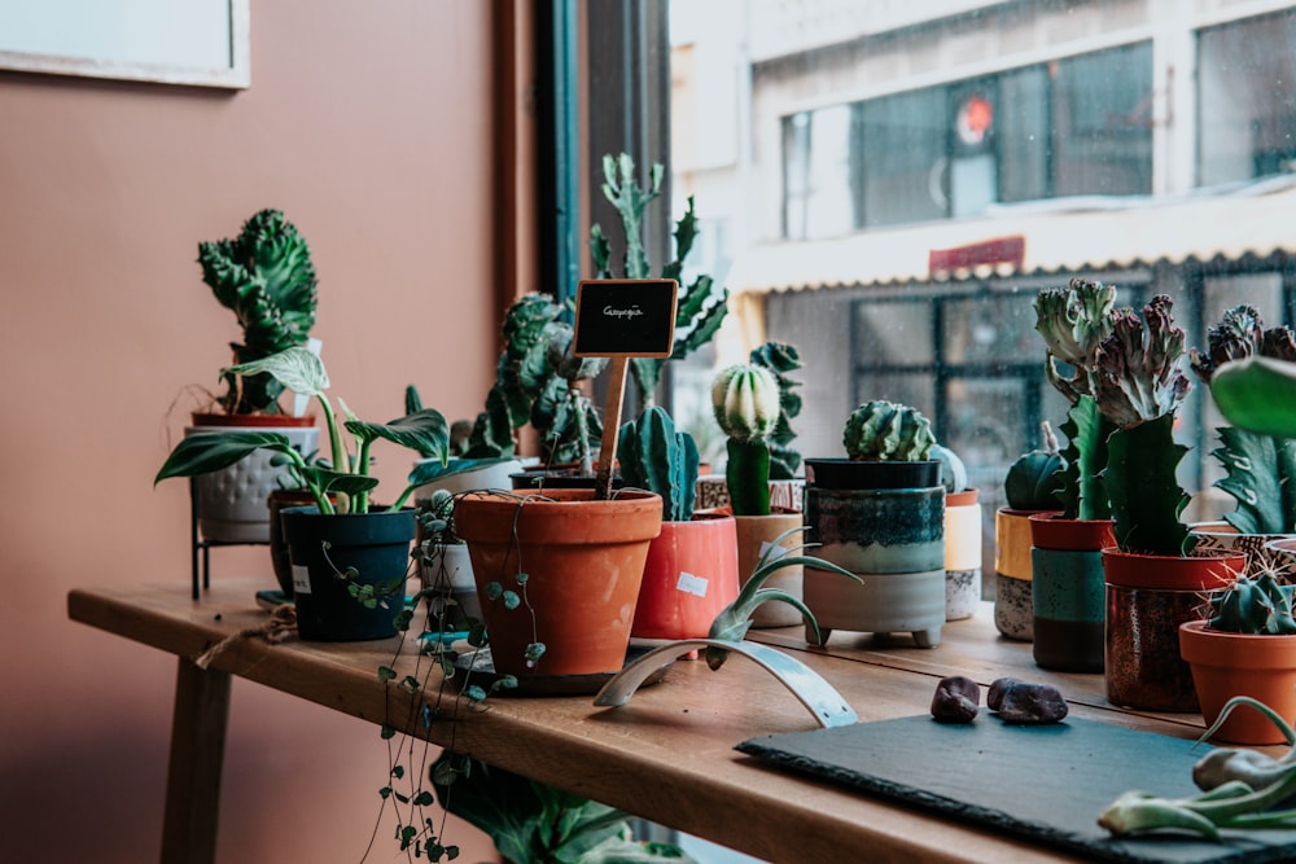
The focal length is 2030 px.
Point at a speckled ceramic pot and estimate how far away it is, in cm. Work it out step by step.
Position in the image: (1155, 625)
Edges: (1135, 707), (1172, 557)
Apparent size = √((1172 − 1135)² + (707 − 557)²) = 154 px
Real size ≈ 11.0 cm
Depth = focal length × real size / apparent size = 2030 × 11.0 / 154 = 145.0 cm
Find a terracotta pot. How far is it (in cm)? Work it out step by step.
Position in the image: (559, 575)
Edges: (546, 490), (574, 674)
Apparent size = √((574 − 546)² + (674 − 490)²) = 186 px
Real size ≈ 13.7 cm
Depth = focal length × real size / apparent size = 2030 × 13.7 / 186 = 149.5 cm
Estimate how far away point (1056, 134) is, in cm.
197.5
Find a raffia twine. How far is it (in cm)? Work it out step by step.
Position in the image: (263, 631)
Edges: (193, 662), (296, 615)
Apparent size = √((296 − 193)² + (662 − 615)²) = 113 px
Real size ≈ 9.8 cm
Depth = focal length × real size / apparent size = 2030 × 9.8 / 113 = 176.1 cm
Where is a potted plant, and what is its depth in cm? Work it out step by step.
Position in the image: (1150, 513)
Edges: (1146, 307), (1157, 707)
Apparent size = √((1157 − 1146)² + (707 − 307)²) = 400 px
Real size ≈ 28.9 cm
Depth = focal length × real size / apparent size = 2030 × 28.9 / 400 = 146.7 cm
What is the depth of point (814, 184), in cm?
226.8
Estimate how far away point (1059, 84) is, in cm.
197.6
